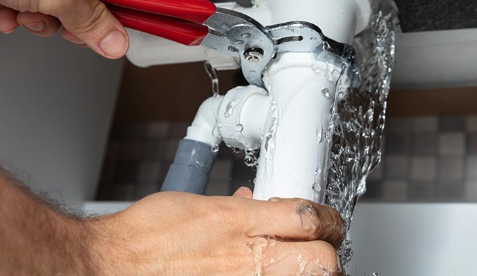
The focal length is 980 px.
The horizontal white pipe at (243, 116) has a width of 4.1 cm.
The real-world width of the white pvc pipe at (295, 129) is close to 3.5 cm.
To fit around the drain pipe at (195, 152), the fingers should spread 2.7 cm.
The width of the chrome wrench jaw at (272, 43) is 3.9 cm.
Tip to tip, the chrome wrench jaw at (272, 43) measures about 9.0 cm.
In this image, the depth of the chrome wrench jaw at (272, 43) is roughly 59.7 cm.
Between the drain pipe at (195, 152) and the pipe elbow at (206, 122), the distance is 2.2 cm.
